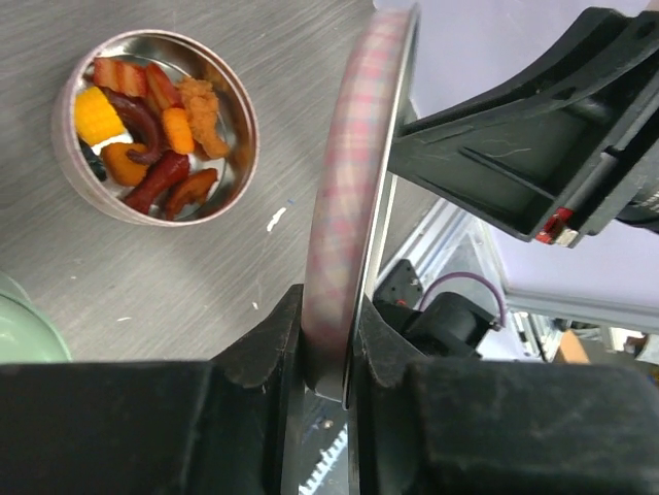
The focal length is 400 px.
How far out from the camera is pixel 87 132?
0.895ft

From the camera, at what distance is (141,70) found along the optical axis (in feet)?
0.949

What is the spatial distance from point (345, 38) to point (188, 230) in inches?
11.57

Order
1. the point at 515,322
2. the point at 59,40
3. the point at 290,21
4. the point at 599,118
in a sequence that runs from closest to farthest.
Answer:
the point at 599,118 < the point at 59,40 < the point at 290,21 < the point at 515,322

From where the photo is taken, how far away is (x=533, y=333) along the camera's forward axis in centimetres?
87.9

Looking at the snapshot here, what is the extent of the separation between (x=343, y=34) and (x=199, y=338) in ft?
1.224

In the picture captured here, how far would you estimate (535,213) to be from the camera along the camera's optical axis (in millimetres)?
188

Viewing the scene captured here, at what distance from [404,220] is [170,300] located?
1.096 feet

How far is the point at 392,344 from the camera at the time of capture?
9.1cm

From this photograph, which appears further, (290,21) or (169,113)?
(290,21)

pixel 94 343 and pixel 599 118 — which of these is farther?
pixel 94 343

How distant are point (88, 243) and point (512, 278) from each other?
70.5 cm

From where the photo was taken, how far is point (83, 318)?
0.310 metres

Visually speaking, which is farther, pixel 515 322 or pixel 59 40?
pixel 515 322

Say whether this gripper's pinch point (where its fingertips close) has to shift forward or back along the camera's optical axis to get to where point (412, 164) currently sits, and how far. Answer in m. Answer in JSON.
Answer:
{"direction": "forward", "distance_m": 0.041}

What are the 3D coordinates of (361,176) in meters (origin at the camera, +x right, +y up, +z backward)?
(0.007, 0.016, -0.089)

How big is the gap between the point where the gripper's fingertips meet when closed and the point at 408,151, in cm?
8.3

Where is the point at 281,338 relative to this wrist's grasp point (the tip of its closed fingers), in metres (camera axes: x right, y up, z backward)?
(-0.009, -0.004, 0.056)

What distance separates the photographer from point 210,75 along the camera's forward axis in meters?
0.318

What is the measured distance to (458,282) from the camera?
0.653 meters

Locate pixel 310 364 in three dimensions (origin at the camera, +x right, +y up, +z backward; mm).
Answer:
(-5, -30, -104)

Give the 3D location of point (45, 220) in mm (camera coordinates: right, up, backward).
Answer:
(-206, 21, -290)

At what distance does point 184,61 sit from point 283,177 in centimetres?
15.0

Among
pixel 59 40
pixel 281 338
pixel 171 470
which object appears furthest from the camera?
pixel 59 40

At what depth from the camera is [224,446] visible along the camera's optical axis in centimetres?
4.3

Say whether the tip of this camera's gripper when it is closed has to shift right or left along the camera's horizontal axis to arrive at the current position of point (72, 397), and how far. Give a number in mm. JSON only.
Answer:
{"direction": "left", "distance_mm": 19}
